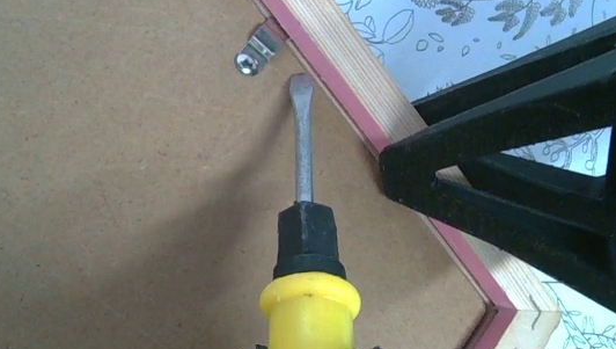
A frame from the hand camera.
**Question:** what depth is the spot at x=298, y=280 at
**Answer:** 9 cm

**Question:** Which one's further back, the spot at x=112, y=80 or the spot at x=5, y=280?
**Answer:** the spot at x=112, y=80

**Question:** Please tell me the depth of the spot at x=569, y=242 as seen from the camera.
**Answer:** 12 cm

